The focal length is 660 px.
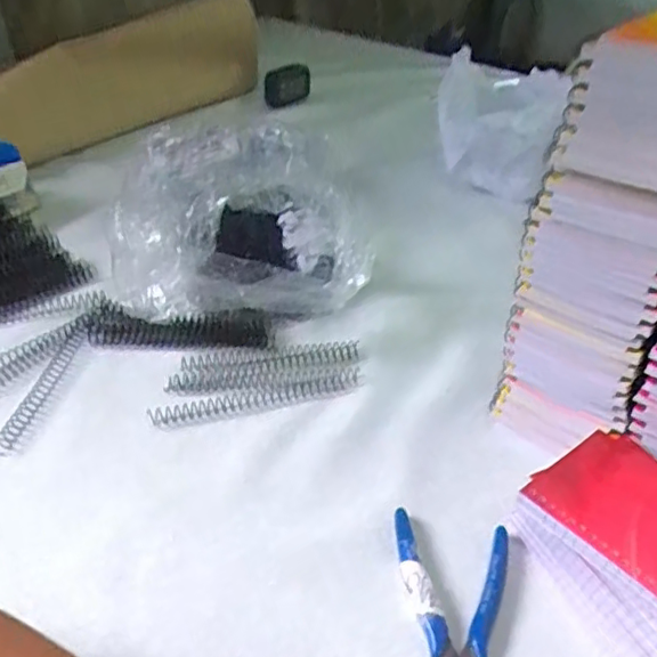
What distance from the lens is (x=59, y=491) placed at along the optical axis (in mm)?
453

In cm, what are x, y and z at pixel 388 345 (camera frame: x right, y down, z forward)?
(5.2, 1.4, 57.4)

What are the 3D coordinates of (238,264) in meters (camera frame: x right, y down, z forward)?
(-0.070, -0.050, 0.514)

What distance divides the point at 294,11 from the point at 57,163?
46.80 inches

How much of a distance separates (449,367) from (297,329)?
13.5 cm

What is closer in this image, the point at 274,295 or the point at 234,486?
the point at 234,486

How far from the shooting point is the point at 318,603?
389mm

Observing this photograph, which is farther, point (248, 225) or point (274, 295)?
point (248, 225)

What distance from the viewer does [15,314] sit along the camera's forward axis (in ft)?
1.927

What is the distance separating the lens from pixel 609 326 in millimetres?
401

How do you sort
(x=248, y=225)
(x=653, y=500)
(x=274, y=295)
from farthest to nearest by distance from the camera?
(x=248, y=225), (x=274, y=295), (x=653, y=500)

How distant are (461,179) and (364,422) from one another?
0.426m

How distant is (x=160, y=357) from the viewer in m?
0.551

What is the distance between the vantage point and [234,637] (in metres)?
0.371

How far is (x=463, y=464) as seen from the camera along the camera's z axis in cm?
47.9

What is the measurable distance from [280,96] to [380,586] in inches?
33.62

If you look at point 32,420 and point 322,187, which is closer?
point 32,420

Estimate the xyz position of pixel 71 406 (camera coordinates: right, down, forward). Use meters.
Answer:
(-0.197, 0.060, 0.503)

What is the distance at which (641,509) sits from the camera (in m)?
0.361

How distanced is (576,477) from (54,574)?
0.315 meters

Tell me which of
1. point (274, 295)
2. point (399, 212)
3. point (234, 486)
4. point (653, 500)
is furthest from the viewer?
point (399, 212)

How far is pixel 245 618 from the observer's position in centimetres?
38.2

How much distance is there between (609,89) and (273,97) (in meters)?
0.794
